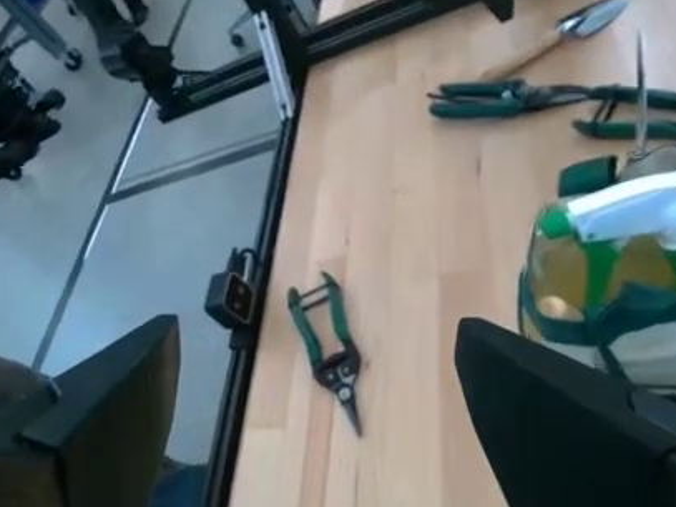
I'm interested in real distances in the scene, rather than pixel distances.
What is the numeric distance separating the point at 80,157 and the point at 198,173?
118.7cm

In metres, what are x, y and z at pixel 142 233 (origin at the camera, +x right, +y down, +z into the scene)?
(-0.873, -0.090, 2.314)

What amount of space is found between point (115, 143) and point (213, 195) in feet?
3.657

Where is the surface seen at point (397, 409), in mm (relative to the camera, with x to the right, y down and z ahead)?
(48, 128, 451)

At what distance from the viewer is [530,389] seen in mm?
85

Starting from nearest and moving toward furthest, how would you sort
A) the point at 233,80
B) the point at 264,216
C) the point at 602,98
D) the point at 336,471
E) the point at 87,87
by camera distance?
the point at 336,471, the point at 602,98, the point at 264,216, the point at 233,80, the point at 87,87

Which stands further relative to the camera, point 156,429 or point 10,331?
point 10,331

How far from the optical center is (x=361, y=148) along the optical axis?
65.9 centimetres

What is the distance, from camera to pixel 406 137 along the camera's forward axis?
0.634m

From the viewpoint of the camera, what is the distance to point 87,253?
2.426m

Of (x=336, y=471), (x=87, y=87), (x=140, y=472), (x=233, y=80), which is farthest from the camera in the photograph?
(x=87, y=87)

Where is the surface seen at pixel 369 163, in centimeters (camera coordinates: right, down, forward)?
(3.5, -10.5, 63.5)

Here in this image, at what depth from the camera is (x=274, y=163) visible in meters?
0.717

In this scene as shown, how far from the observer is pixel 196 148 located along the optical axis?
250.4 centimetres

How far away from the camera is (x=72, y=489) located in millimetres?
58

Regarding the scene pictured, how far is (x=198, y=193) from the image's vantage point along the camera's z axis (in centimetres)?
227.5

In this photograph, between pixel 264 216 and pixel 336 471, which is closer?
pixel 336 471

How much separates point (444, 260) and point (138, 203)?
2.227 meters

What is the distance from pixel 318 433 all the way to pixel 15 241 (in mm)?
2965

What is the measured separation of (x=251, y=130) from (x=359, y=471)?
210.5cm

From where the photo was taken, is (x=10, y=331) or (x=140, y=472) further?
(x=10, y=331)

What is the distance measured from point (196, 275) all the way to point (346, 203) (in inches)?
58.18

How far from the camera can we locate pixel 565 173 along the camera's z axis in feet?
1.075
